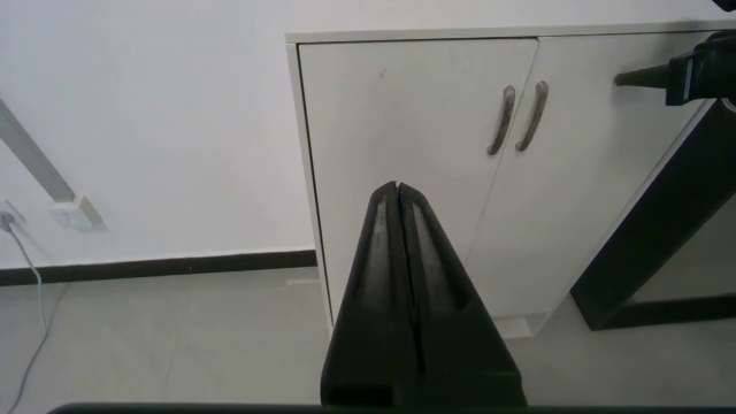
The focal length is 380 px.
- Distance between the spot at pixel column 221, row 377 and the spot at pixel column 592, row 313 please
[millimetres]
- about 848 mm
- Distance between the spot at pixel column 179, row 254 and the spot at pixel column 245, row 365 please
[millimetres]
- about 313 mm
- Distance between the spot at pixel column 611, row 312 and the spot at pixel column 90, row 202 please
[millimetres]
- about 1128 mm
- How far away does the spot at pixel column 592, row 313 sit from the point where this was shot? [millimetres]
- about 865 mm
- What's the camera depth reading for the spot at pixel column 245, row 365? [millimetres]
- about 833 mm
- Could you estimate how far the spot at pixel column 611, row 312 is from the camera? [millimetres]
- about 805 mm
